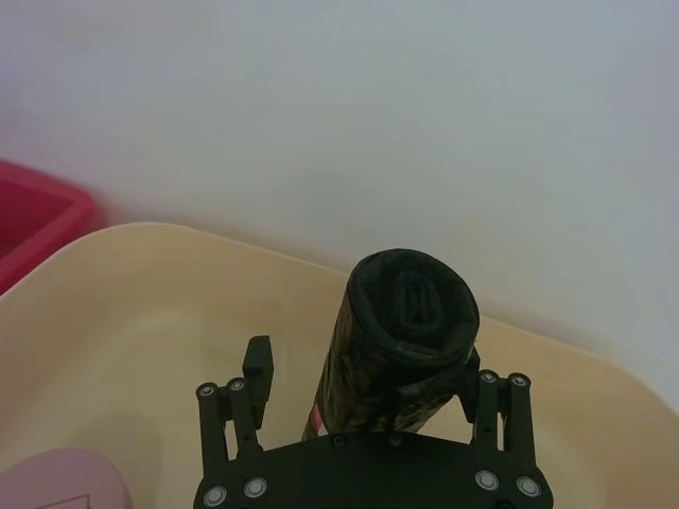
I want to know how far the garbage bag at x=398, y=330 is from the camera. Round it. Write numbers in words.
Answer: Eleven centimetres.
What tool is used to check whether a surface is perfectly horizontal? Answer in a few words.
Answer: A spirit level
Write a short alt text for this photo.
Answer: Robot gripper reaching around a dark roll in a cream tub
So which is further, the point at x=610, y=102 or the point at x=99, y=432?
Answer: The point at x=99, y=432.
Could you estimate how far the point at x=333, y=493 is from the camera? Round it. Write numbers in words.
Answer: Ten centimetres.
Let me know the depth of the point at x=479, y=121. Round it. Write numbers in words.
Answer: Nineteen centimetres.
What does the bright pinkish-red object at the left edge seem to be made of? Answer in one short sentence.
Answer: It seems to be made of plastic.
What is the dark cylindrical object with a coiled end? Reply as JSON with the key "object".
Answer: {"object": "roll of black plastic bags"}
